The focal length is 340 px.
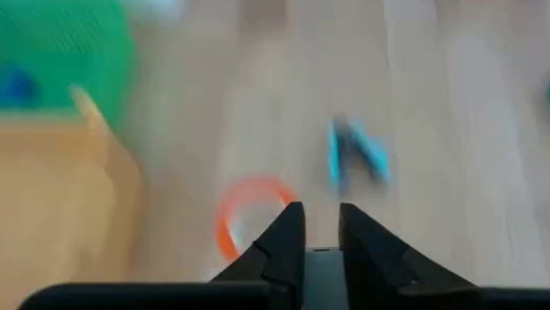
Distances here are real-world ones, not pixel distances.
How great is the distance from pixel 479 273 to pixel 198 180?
0.218 m

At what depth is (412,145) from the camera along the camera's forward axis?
0.266 metres

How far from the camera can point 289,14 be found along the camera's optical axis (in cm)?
33.4

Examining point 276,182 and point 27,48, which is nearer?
point 276,182

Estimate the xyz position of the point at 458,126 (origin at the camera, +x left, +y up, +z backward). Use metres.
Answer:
(-0.151, 0.023, -0.268)

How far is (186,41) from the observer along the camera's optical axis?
1.097 ft

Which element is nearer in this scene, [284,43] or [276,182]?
[276,182]

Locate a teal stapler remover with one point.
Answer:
(337,156)

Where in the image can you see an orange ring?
(249, 213)

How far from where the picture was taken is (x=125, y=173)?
23.2cm

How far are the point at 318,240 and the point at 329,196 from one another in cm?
3.4

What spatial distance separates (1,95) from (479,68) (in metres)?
0.421

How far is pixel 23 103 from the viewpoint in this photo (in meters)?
0.302

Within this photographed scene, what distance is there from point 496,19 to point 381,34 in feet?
0.361

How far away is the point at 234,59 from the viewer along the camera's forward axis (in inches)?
12.57

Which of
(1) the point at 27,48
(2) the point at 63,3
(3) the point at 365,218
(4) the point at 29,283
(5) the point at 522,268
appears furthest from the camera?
(1) the point at 27,48

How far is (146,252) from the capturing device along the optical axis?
25.5 cm

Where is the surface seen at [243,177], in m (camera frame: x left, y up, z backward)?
(0.025, -0.018, -0.271)

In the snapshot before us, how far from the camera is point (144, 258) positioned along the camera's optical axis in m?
0.253
